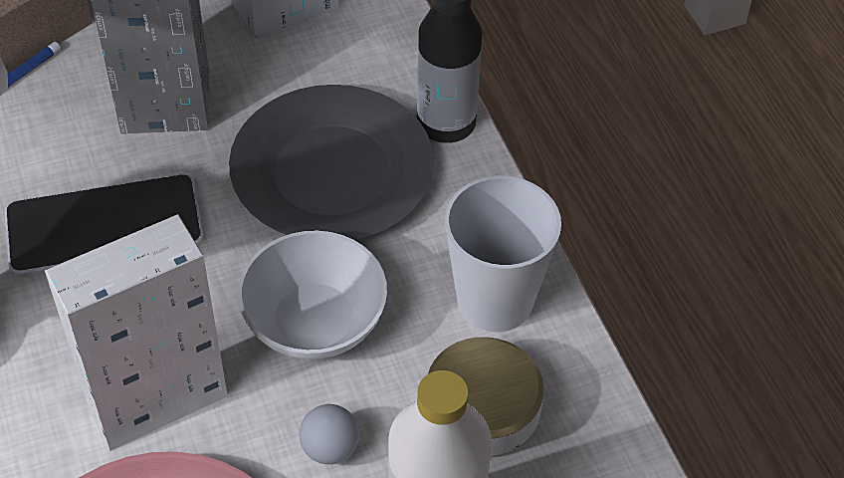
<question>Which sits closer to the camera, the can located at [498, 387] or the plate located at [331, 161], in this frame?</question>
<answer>The can.</answer>
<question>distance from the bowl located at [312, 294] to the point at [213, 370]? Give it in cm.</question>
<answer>12.0 centimeters.</answer>
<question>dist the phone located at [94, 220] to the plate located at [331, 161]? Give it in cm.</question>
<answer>19.8 centimeters.</answer>
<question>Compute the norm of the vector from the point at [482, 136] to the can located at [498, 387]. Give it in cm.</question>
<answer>26.9 centimeters.</answer>
